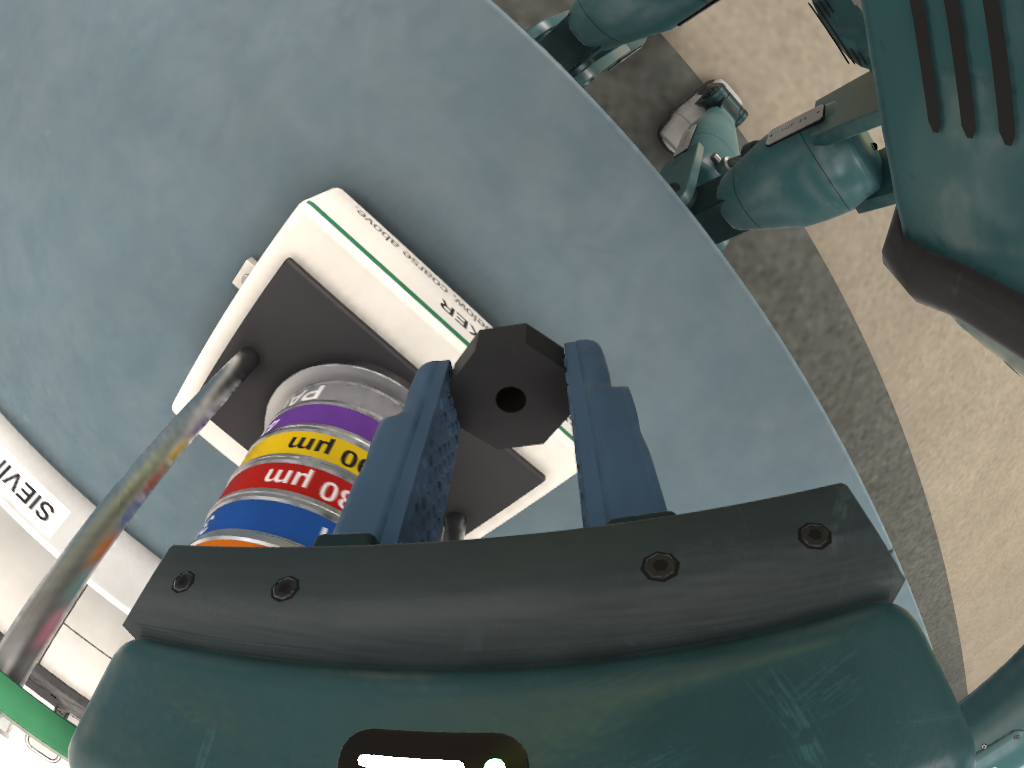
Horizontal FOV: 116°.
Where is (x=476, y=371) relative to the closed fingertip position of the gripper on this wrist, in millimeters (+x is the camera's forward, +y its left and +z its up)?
(-14, 10, 2)

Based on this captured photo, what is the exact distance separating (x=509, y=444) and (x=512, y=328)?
3.4 cm

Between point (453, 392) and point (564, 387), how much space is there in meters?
0.031

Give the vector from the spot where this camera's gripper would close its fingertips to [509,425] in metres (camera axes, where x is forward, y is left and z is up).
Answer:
(-0.006, 0.001, -0.013)

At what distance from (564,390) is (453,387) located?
3.1 centimetres

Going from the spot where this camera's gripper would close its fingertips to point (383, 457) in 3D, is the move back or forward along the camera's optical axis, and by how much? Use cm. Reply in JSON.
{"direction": "back", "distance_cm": 4.3}

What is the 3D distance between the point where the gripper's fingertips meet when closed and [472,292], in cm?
19.7

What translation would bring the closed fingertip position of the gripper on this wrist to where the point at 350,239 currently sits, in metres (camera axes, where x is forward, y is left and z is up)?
(0.106, 0.088, 0.077)

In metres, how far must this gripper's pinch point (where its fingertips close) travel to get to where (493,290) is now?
0.195

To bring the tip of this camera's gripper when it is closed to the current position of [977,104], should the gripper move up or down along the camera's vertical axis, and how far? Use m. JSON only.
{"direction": "up", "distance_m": 0.057}

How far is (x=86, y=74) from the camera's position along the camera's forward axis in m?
0.244

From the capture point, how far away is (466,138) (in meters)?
0.287

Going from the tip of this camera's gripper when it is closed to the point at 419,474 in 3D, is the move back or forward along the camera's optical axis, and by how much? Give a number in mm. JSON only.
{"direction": "back", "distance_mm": 47}

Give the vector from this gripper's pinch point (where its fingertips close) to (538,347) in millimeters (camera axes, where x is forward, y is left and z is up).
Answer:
(-15, -7, 9)

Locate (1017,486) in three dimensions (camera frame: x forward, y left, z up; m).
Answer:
(1.440, -2.282, -0.463)

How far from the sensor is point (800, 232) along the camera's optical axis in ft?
3.357

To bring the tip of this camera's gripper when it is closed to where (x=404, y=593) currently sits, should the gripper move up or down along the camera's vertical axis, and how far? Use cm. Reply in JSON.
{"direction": "down", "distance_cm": 2.8}

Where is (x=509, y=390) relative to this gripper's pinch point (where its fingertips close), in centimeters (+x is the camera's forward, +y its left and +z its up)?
(0.3, 0.1, -0.3)

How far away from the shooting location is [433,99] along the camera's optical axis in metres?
0.274

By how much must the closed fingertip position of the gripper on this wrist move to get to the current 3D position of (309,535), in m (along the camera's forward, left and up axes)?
(0.031, 0.080, -0.061)
